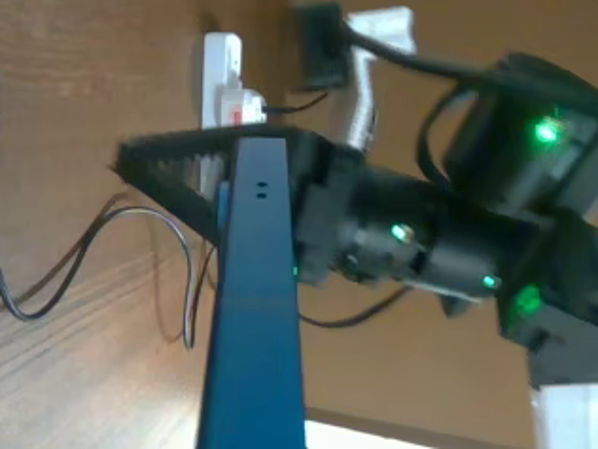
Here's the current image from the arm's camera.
[request] What's the camera's distance to the point at (70, 245)?
[reply] roughly 41.9 cm
[request] Need to know the nearer one: the point at (528, 211) or the point at (97, 196).
[reply] the point at (528, 211)
[request] Compute the depth of the point at (21, 21) in camera coordinates.
[reply] roughly 34.9 cm
[request] I'd like the distance from the camera to the point at (282, 16).
[reply] roughly 96.3 cm
[request] What's the depth of the point at (388, 252) in this frame?
[reply] roughly 30.9 cm
[request] How far do you reckon the point at (21, 21) is from the point at (388, 252)?
[reply] roughly 24.4 cm
[request] distance camera the point at (559, 91)
[reply] roughly 27.3 cm
[request] How far do you reckon the point at (97, 196) is from the point at (282, 16)?
[reply] roughly 60.7 cm
